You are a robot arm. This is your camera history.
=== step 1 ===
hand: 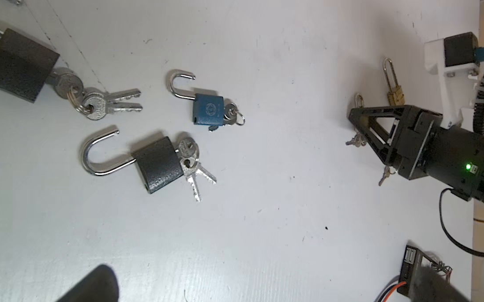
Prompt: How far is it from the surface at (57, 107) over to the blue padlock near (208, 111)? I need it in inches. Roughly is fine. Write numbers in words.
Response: four inches

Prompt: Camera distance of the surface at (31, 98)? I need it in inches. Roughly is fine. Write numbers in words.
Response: seven inches

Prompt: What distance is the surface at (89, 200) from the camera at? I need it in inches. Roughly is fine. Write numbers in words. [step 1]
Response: eight inches

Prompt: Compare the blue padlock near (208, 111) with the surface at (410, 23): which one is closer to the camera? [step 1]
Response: the blue padlock near (208, 111)

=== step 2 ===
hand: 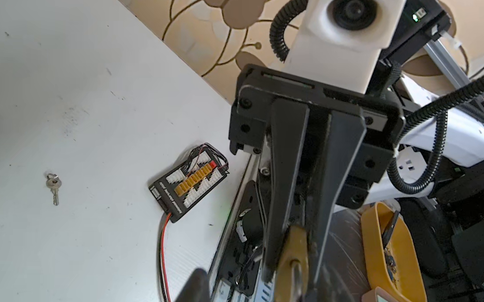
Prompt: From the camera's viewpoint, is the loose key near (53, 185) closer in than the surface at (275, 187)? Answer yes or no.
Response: no

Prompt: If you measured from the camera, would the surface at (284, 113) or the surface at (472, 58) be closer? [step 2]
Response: the surface at (284, 113)

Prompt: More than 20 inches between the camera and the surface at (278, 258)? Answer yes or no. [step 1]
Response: no

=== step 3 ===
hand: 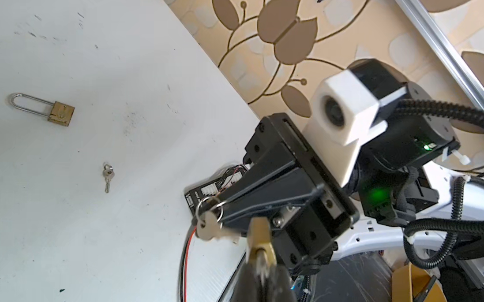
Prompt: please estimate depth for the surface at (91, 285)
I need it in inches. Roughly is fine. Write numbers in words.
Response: sixteen inches

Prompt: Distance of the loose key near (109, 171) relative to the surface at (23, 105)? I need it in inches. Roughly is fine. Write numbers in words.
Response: six inches

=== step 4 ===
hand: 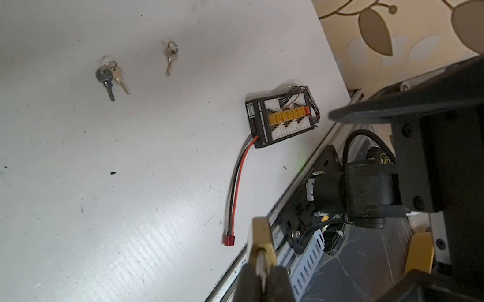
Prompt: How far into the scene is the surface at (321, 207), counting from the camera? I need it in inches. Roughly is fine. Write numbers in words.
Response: nineteen inches

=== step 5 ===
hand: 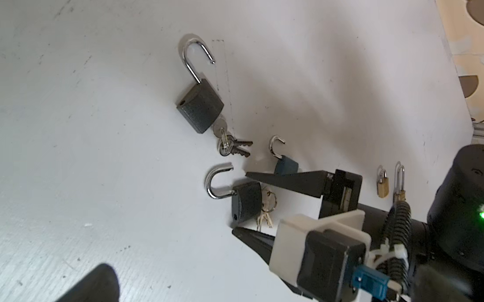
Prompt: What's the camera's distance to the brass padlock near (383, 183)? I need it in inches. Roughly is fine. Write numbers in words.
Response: eighteen inches

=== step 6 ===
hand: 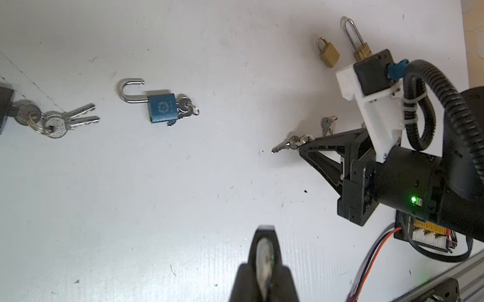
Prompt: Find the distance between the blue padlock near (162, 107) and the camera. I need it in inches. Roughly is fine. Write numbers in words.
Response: eleven inches

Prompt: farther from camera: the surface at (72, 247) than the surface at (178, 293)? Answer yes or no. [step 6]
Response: no

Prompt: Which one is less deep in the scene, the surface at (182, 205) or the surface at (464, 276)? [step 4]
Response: the surface at (464, 276)

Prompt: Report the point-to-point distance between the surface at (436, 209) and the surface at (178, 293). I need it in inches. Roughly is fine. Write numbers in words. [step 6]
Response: ten inches

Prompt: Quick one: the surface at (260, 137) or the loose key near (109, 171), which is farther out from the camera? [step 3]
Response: the loose key near (109, 171)

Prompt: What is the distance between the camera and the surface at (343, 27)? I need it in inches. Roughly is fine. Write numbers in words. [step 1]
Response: fourteen inches

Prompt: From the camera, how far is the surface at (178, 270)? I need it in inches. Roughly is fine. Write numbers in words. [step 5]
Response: eleven inches

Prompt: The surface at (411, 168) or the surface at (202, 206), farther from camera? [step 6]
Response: the surface at (202, 206)

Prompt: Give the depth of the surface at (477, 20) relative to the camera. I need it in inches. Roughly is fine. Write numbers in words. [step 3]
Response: nineteen inches

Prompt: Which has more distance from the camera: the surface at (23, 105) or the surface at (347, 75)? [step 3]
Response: the surface at (23, 105)

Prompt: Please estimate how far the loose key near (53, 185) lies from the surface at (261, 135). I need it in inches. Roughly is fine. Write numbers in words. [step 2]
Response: thirteen inches

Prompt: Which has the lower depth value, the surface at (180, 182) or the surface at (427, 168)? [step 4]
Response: the surface at (427, 168)

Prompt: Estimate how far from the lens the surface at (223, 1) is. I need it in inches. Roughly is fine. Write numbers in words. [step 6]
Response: thirteen inches

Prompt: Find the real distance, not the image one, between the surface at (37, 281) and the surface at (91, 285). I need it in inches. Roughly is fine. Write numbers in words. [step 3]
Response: two inches

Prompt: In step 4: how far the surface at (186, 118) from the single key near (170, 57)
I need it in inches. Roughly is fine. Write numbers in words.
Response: three inches

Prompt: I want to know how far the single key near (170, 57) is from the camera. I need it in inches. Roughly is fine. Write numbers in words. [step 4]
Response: fourteen inches

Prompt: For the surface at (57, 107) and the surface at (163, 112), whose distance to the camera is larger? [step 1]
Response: the surface at (163, 112)

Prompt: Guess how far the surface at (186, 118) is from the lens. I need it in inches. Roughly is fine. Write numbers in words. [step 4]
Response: fourteen inches

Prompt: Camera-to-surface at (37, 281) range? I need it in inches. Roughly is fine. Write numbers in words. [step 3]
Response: fifteen inches

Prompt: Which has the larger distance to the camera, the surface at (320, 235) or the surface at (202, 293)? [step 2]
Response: the surface at (320, 235)

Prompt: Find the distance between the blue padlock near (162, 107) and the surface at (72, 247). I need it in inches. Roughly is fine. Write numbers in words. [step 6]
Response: five inches

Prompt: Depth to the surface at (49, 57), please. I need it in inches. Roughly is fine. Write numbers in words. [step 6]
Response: ten inches

